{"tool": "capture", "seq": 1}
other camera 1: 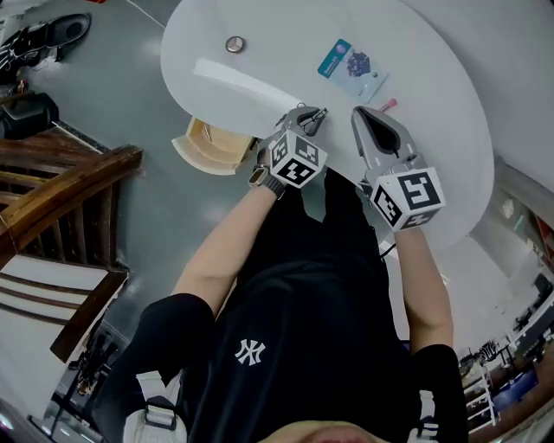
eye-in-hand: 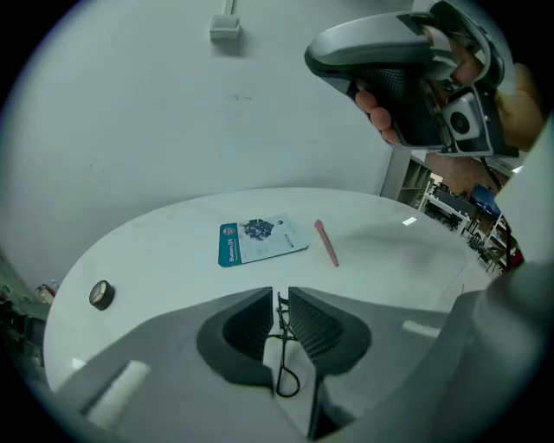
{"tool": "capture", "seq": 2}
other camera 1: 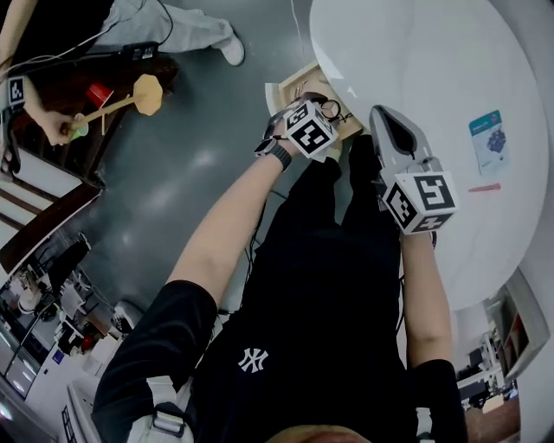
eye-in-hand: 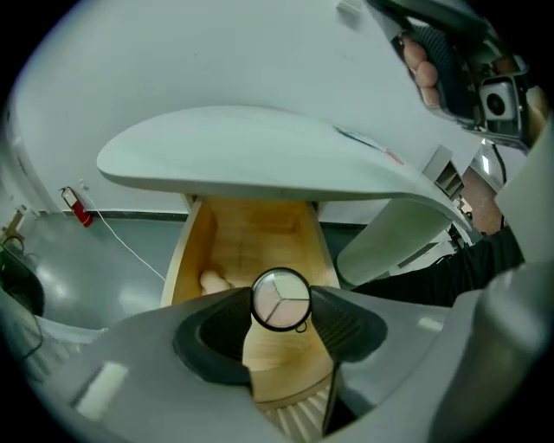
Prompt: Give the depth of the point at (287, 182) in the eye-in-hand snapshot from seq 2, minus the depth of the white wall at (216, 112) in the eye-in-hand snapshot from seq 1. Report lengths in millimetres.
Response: -241

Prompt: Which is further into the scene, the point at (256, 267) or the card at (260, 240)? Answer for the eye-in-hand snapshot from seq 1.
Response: card at (260, 240)

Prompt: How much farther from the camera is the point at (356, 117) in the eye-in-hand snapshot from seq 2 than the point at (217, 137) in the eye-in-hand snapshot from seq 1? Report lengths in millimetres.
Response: 115

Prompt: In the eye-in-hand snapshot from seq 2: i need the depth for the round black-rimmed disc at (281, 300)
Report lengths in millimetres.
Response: 86

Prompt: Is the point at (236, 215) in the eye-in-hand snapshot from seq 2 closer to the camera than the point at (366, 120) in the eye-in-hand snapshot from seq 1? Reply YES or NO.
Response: YES

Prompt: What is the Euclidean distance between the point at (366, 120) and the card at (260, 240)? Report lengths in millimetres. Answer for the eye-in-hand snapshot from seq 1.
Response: 749

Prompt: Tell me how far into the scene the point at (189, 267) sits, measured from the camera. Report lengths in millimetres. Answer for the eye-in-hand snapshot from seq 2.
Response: 167

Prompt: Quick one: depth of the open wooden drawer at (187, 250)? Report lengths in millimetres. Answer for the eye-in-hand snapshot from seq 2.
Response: 160

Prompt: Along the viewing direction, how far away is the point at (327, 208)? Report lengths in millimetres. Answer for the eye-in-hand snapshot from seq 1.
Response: 354

